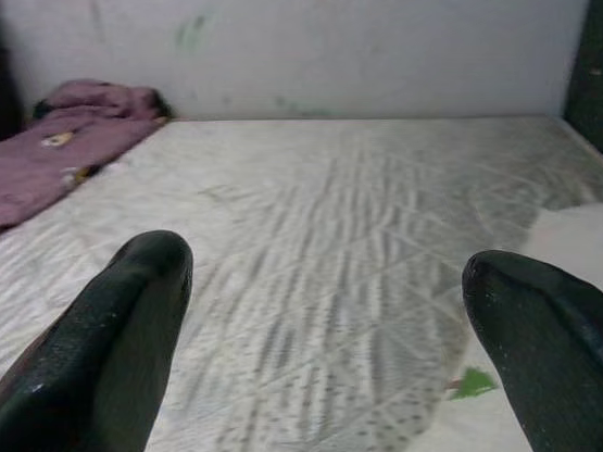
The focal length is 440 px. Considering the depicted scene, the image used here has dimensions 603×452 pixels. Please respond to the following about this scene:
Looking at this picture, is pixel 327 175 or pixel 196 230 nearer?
pixel 196 230

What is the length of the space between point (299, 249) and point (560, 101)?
0.92 m

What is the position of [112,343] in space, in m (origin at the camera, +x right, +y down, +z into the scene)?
(-0.027, 0.017, 0.063)

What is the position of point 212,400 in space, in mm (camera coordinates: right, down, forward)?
(-102, 199, 499)

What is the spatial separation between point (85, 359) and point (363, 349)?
520mm

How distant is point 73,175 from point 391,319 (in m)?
0.87

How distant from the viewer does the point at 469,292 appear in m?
0.10

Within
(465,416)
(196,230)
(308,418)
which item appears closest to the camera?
(465,416)

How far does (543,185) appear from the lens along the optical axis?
2.911 ft

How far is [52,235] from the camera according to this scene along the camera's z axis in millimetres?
876

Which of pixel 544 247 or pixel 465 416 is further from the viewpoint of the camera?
pixel 544 247

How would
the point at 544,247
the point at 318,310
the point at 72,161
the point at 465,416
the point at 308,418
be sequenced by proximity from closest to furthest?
the point at 465,416
the point at 308,418
the point at 544,247
the point at 318,310
the point at 72,161

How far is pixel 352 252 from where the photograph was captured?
2.414 ft

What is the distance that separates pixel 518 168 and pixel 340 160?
15.64 inches

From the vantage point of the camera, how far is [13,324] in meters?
0.65

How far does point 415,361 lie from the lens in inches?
20.71

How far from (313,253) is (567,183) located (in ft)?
1.82

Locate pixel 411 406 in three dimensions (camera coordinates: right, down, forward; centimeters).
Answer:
(11.9, 19.7, 47.3)

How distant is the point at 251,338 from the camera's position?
58.0 centimetres

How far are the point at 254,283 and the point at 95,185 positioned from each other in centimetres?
60.9

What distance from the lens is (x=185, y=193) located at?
3.231ft

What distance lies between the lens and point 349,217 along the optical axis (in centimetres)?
83.6

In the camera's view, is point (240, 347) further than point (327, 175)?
No
